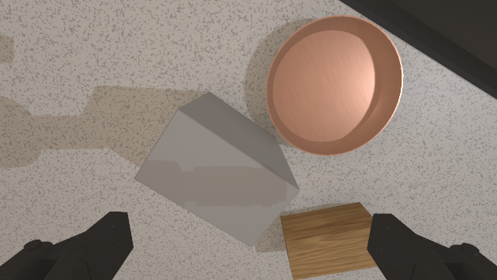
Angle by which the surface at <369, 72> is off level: 0 degrees
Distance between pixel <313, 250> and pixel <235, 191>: 0.161 m
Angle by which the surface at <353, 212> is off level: 90 degrees
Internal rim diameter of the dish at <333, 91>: 0.132 m
